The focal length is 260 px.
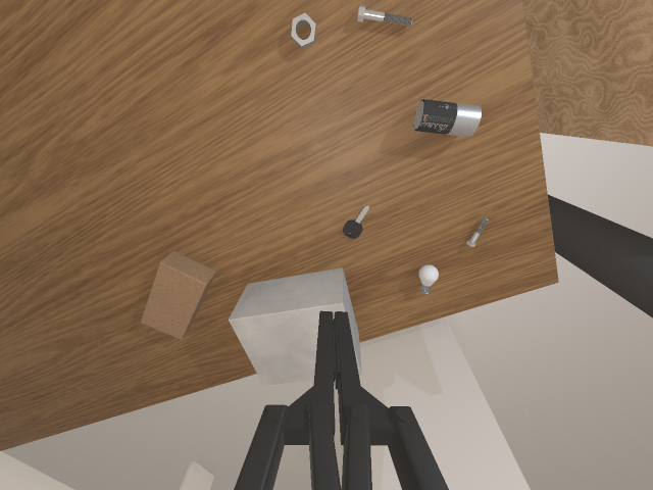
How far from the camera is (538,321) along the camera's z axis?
153.0 centimetres

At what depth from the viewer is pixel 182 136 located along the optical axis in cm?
26.8

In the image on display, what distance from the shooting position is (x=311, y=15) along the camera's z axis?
218 millimetres

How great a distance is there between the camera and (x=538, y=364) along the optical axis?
1.698 m

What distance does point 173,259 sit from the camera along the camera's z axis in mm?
322

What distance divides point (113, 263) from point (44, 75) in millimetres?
214

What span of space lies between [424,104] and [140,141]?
285 millimetres

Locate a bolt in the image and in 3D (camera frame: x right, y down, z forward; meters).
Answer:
(478, 233), at (0.171, -0.013, 0.293)

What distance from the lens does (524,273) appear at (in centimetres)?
32.1

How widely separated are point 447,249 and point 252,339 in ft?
0.835

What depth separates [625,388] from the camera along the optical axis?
175.5 cm

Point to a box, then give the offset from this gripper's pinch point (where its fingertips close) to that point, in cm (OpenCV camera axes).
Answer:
[290, 323], offset (-4.3, 4.8, 15.7)

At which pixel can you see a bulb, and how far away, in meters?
(428,278), 0.307 meters

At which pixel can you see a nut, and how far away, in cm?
(296, 26), 21.4 cm

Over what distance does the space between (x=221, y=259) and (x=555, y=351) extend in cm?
214.5

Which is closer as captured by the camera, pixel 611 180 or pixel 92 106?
pixel 92 106

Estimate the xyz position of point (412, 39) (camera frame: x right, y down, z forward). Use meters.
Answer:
(0.074, -0.175, 0.221)

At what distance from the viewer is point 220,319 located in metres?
0.386

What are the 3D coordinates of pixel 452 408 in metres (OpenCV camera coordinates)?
(0.569, 0.740, 1.172)

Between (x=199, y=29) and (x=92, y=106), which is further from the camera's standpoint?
(x=92, y=106)

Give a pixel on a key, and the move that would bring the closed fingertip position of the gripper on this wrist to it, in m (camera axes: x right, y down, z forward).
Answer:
(355, 225), offset (0.030, -0.061, 0.169)

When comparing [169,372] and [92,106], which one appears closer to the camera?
[92,106]

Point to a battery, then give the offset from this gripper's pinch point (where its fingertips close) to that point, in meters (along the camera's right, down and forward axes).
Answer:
(447, 117), offset (0.101, -0.148, 0.094)
